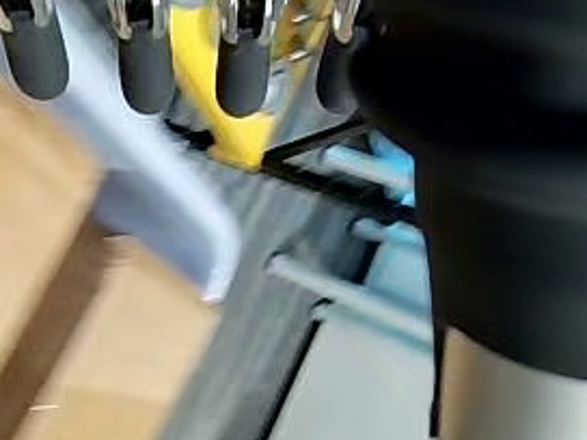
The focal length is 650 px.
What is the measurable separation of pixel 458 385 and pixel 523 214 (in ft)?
0.09

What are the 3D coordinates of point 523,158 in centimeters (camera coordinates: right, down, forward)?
(2.1, -0.5, 6.2)

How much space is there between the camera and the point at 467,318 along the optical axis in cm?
7.7

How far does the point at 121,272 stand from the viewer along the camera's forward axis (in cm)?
29.1

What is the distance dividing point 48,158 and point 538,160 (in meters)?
0.21

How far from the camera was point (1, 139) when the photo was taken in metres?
0.21

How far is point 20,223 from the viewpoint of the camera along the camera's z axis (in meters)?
0.23

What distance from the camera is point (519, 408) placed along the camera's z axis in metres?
0.08

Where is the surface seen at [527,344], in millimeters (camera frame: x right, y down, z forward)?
(25, 14, 73)

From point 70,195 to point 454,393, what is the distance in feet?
0.67

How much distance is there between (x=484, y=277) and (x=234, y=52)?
0.10m

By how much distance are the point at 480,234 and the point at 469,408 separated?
2.6 cm

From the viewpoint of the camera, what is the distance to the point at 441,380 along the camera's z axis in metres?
0.09

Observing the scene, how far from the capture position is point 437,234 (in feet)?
0.25

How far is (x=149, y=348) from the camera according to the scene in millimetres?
345

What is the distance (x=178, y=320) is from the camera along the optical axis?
36.5 centimetres

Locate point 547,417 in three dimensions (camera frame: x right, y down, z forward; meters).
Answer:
(0.029, 0.022, 0.076)
